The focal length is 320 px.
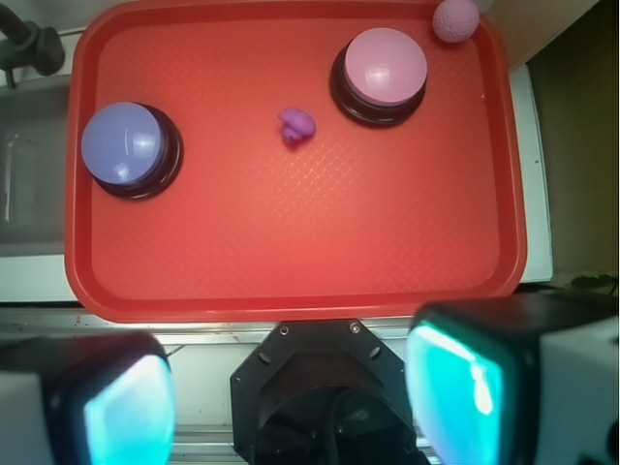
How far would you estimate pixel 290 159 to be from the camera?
0.967 ft

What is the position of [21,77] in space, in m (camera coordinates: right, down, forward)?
(-0.293, -0.171, 0.309)

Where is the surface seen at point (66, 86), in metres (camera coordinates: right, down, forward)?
(-0.235, -0.155, 0.308)

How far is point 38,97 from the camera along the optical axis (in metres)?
0.308

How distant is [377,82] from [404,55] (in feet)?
0.114

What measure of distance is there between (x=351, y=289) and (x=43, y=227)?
30.7cm

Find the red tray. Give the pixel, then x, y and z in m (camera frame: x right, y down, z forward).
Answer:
[290,253], at (-0.004, 0.015, 0.289)

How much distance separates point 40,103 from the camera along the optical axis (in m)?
0.308

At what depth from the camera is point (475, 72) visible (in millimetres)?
302

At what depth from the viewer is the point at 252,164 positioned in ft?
0.964

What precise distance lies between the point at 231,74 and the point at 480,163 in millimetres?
254

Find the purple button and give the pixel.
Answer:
(127,145)

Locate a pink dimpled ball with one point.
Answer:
[455, 19]

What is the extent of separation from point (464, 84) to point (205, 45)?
0.255m

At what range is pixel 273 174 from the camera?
294mm

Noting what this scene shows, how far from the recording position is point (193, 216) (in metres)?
0.289

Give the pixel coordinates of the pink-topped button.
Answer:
[381,73]

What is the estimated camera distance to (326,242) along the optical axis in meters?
0.290
